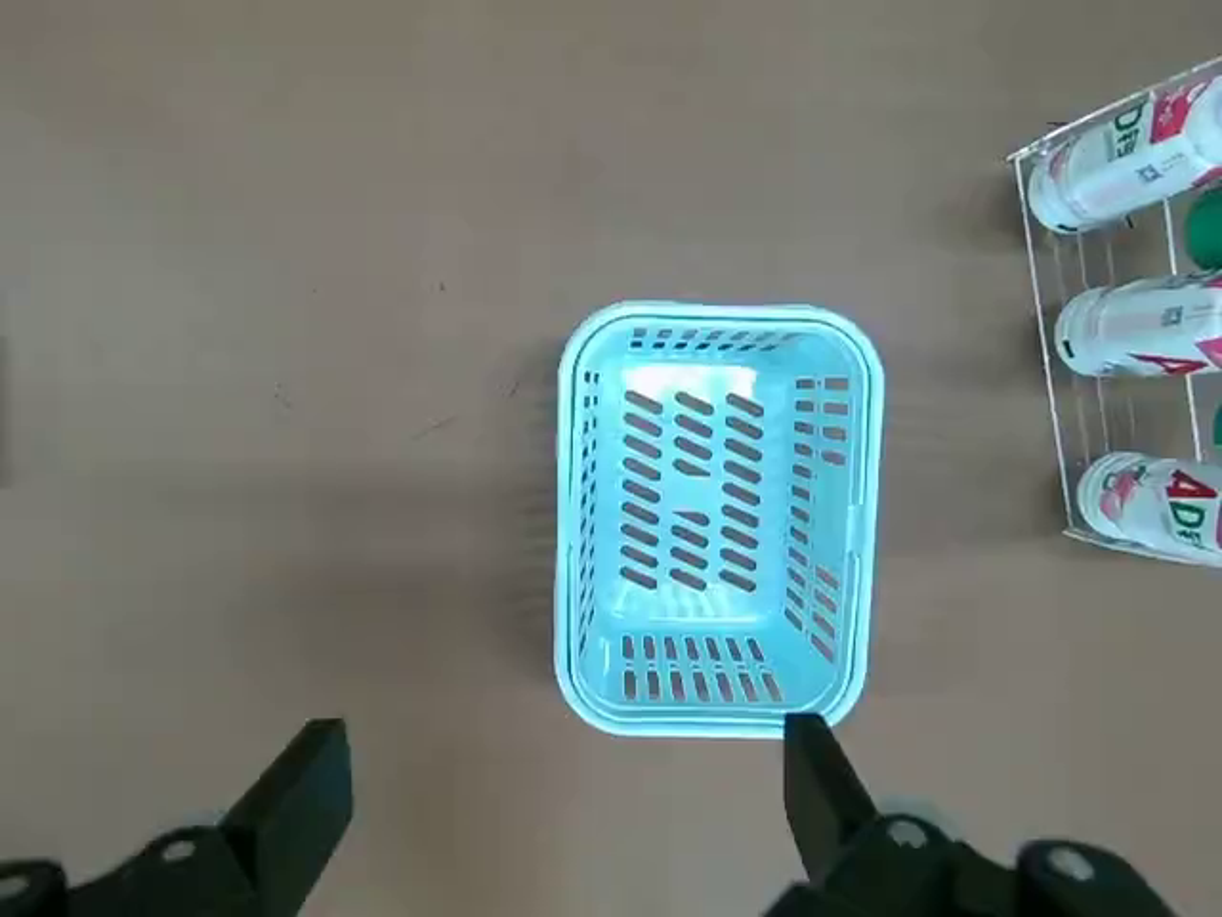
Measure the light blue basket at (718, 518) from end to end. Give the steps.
Real span ~ 27.0 cm
Endpoints: (712, 736), (723, 306)
Span in the image = sqrt((723 - 712)**2 + (736 - 306)**2) = 430 px
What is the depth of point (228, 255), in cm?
59.0
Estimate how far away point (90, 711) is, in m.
0.619
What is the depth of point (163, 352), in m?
0.596
